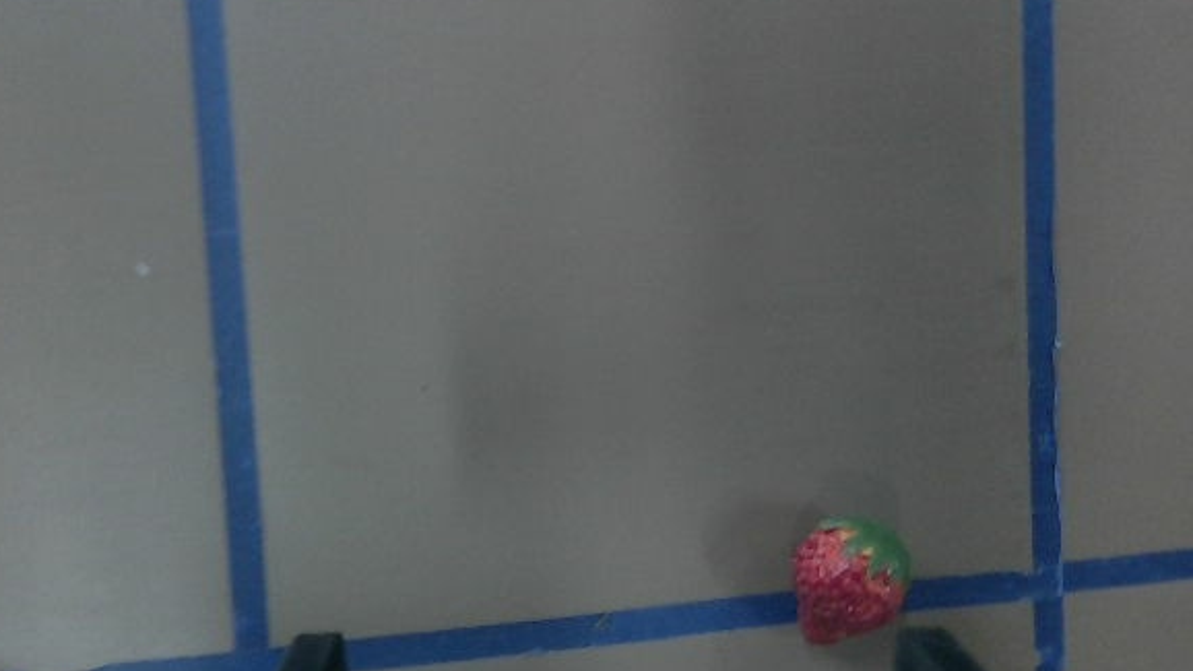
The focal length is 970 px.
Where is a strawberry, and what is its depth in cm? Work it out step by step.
Location: (851, 566)
Edges: (852, 519), (852, 634)
Span in the image = 634 - 519 = 115 px
True span ≈ 3.2 cm
Depth = focal length * true span / span in the image = 970 * 3.2 / 115 = 27.0 cm
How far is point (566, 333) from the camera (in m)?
0.27
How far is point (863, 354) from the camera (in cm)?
28.4
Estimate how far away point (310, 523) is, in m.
0.27
